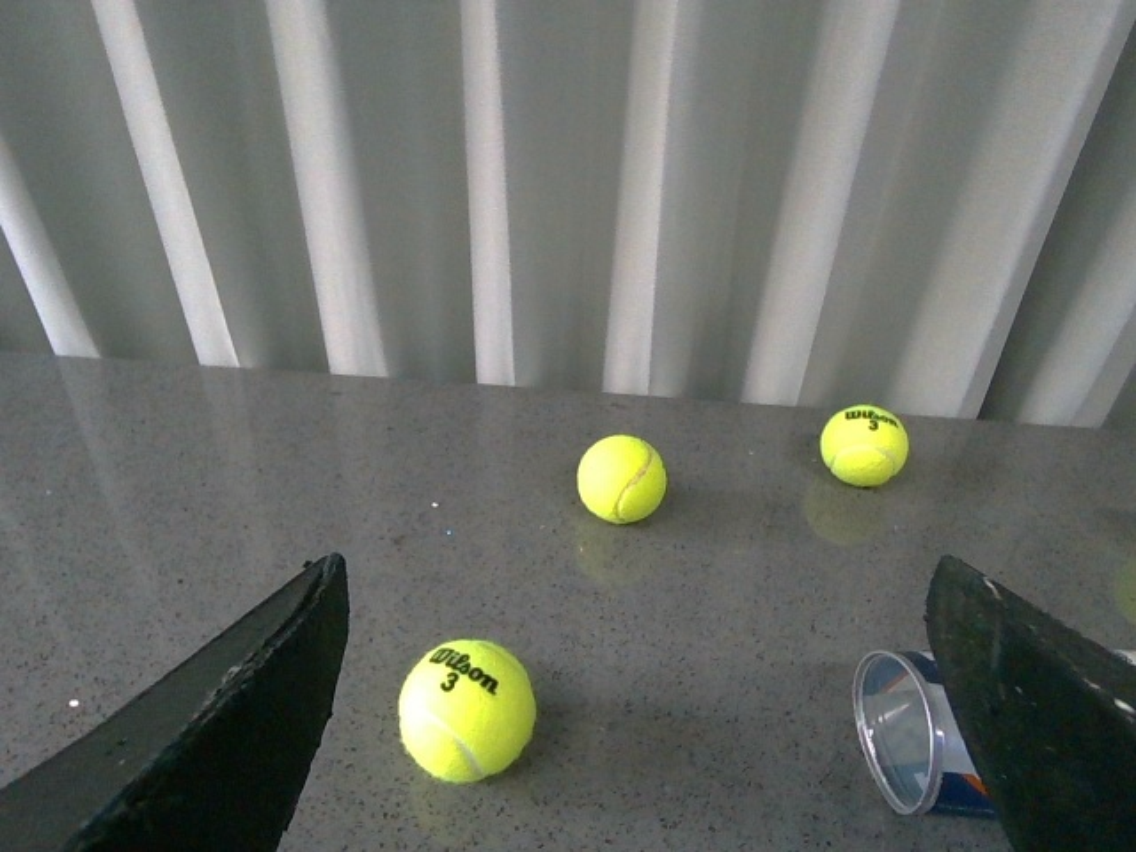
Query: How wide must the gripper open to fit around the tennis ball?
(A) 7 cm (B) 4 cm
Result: (A)
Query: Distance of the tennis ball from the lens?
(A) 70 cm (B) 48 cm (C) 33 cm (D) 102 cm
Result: (C)
